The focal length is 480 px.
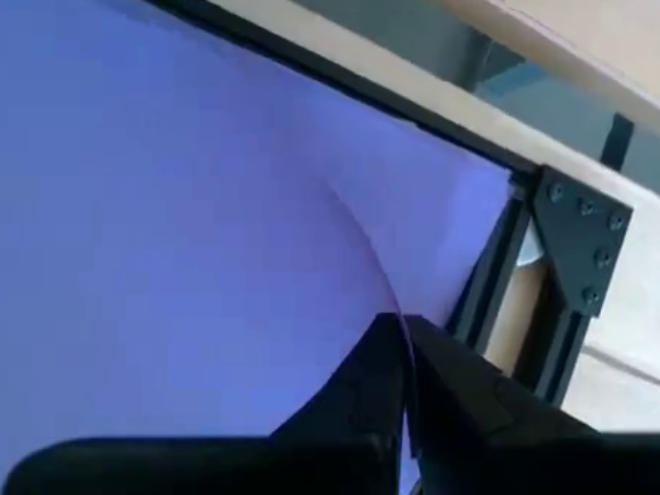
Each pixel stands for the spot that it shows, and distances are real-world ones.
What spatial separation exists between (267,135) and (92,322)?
0.325 ft

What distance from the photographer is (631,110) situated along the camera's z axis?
251 millimetres

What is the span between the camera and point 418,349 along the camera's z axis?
0.084 metres

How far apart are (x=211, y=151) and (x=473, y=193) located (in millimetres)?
116

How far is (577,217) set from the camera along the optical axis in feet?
0.753

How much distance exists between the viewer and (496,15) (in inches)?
8.64

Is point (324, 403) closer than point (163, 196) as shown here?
Yes

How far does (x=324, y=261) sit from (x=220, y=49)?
93 mm

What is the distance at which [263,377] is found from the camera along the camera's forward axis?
203mm

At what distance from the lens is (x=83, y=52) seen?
17.9 cm

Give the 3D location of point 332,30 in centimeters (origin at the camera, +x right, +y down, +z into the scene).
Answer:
(0.2, -9.5, 21.3)

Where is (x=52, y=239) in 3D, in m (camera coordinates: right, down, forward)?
(-0.102, -0.003, 0.184)

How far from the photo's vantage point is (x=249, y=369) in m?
0.202

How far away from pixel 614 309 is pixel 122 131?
267 millimetres

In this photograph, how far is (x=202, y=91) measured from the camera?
0.190 metres

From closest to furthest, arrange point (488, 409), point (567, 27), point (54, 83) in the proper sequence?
point (488, 409) < point (54, 83) < point (567, 27)

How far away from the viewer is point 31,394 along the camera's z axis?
188mm

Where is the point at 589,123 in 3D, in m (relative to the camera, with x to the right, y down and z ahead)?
(0.142, -0.068, 0.255)

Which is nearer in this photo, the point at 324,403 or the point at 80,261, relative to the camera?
the point at 324,403

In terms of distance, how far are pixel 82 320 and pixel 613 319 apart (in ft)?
0.886

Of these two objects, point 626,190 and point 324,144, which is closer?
point 324,144

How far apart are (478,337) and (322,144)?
0.377ft

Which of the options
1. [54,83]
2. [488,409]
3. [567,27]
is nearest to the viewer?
[488,409]
